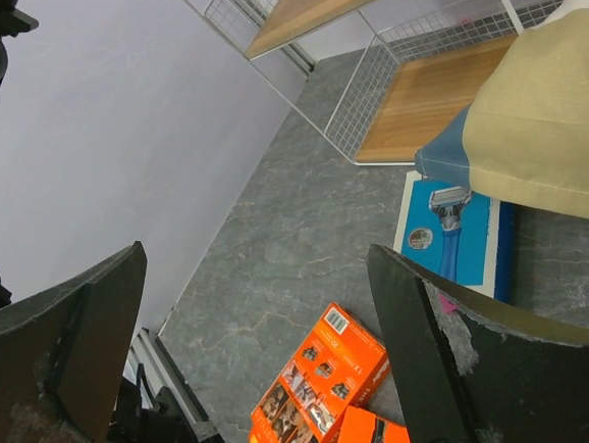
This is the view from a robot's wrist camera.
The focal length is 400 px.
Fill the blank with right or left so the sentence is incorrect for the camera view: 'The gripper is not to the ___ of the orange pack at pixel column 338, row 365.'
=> left
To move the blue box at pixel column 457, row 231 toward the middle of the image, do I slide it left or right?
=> left
